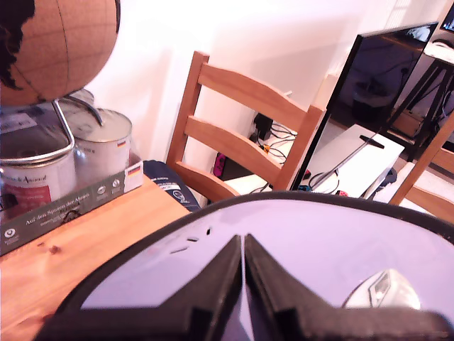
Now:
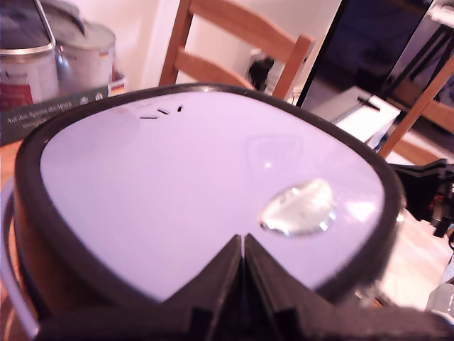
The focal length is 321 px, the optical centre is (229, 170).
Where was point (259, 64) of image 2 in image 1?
[263, 114]
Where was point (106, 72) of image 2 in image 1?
[124, 158]
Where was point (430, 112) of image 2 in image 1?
[441, 159]
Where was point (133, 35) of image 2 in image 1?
[144, 106]
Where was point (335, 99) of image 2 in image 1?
[340, 140]
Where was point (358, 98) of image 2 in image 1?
[361, 135]
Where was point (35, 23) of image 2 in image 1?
[52, 119]
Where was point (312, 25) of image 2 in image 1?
[311, 76]
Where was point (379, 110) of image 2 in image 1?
[383, 147]
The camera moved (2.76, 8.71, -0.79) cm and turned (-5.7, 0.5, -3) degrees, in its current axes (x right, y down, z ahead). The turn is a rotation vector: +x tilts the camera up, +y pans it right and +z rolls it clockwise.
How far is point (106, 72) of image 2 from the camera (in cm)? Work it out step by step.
Match in image 1: (124, 158)
Lens distortion: small
Corrected for the turn = (124, 158) rotated by (5.7, -0.5, 3) degrees = (121, 120)
Parallax in y = 120 - 72 = 48 px
Pixels from centre = 120 - 170 = -50 px
Depth = (focal length * move down - pixels from centre * move ahead) / parallax = (321 * 8.71 - (-50) * (-0.79)) / 48 = (2795.91 - 39.5) / 48 = 2756.41 / 48 = 57.4 cm
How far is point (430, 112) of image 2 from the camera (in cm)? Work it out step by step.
Match in image 1: (441, 159)
Lens distortion: small
Corrected for the turn = (441, 159) rotated by (5.7, -0.5, 3) degrees = (440, 138)
Parallax in y = 138 - 112 = 26 px
Pixels from centre = 138 - 170 = -32 px
Depth = (focal length * move down - pixels from centre * move ahead) / parallax = (321 * 8.71 - (-32) * (-0.79)) / 26 = (2795.91 - 25.28) / 26 = 2770.63 / 26 = 106.6 cm
